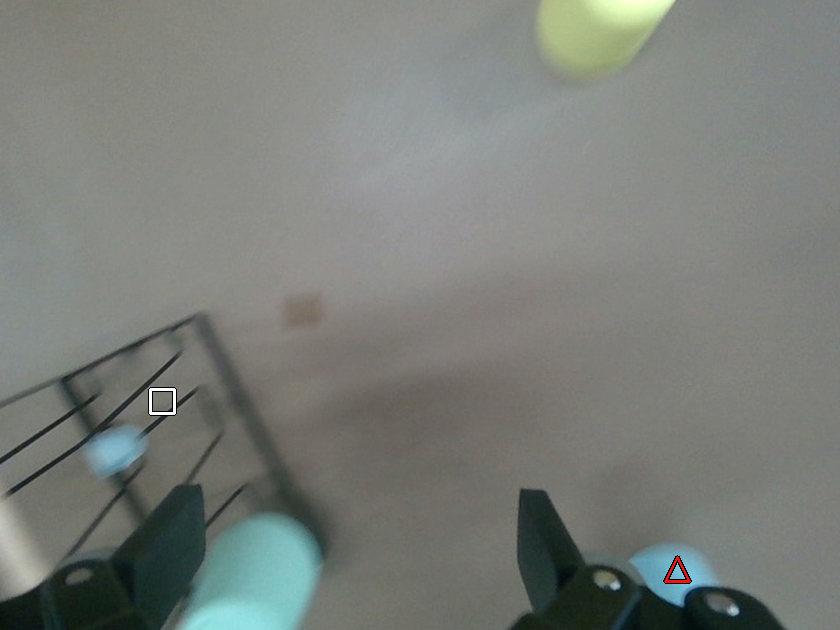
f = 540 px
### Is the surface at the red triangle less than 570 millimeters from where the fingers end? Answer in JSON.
{"result": true}

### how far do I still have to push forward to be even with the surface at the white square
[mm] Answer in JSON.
{"result_mm": 264}

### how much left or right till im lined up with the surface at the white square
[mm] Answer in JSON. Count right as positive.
{"right_mm": -180}

